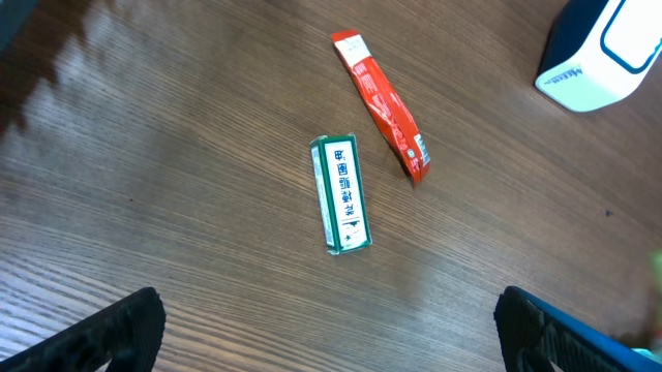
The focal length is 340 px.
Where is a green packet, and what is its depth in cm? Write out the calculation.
Position in the image: (334, 151)
Edges: (332, 137), (350, 250)
Apparent span = sqrt((350 - 332)**2 + (250 - 137)**2) = 114 px
Real span ~ 9.3 cm
Distance = focal length * real span / apparent span = 340 * 9.3 / 114 = 27.7 cm
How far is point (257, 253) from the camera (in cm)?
27.6
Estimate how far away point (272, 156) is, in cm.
28.3
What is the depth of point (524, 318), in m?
0.082
